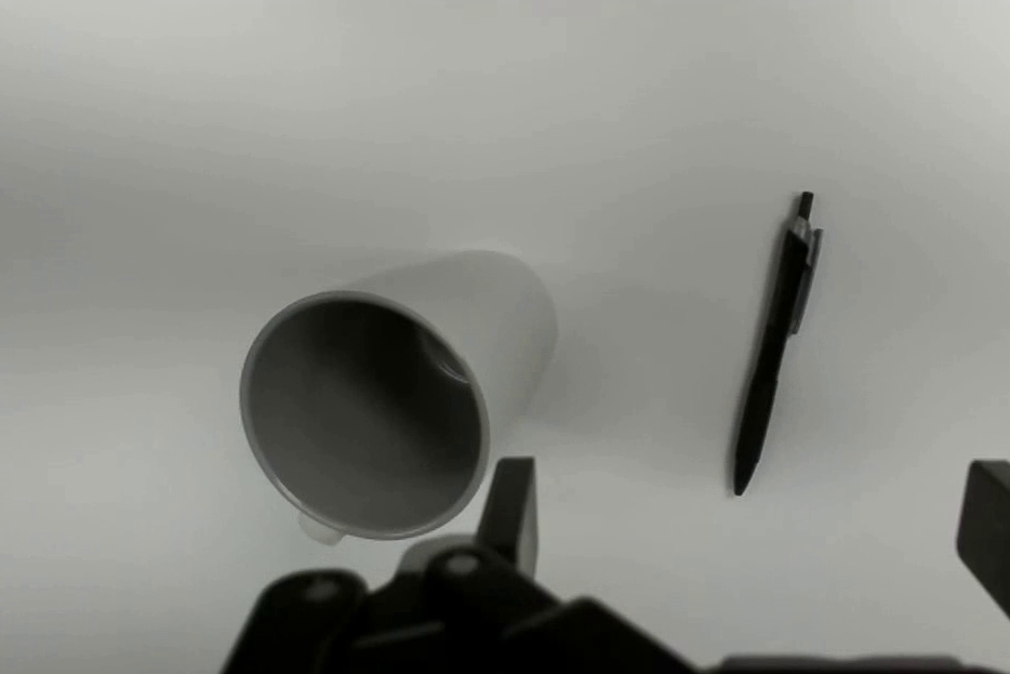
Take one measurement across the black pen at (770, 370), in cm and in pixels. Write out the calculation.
True size ≈ 13.7 cm
Edges: (741, 493), (813, 198)
Size in pixels = sqrt((813 - 741)^2 + (493 - 198)^2) = 304 px
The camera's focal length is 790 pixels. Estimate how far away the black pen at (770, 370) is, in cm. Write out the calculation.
Distance from the camera = focal length * true size / size in pixels = 790 * 13.7 / 304 = 35.6 cm
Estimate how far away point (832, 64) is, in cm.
31.3
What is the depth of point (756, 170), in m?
0.331
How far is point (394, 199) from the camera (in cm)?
35.7
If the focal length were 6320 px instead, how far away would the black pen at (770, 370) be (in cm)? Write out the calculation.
Distance from the camera = focal length * true size / size in pixels = 6320 * 13.7 / 304 = 284.8 cm
